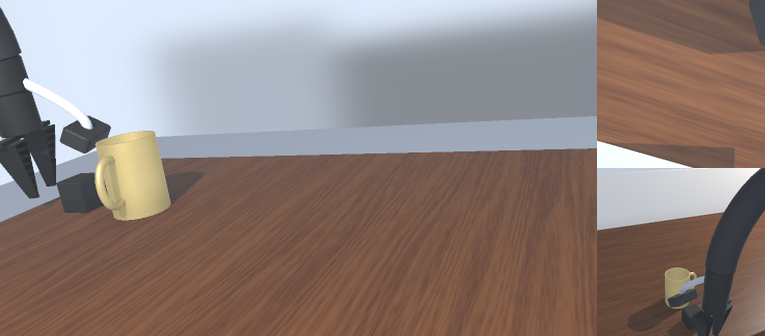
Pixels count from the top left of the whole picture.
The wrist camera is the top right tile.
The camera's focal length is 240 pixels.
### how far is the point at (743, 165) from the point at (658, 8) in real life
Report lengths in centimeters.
It's about 8.1 centimeters.

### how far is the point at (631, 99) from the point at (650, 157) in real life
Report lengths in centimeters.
It's about 136.8 centimeters.

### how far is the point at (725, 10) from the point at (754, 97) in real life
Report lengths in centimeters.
It's about 3.6 centimeters.

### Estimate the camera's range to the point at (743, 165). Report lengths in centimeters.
I'd say 11.3 centimeters.

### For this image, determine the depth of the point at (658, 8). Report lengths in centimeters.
I'd estimate 8.8 centimeters.

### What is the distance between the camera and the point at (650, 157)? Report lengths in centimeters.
Estimated at 139.7 centimeters.

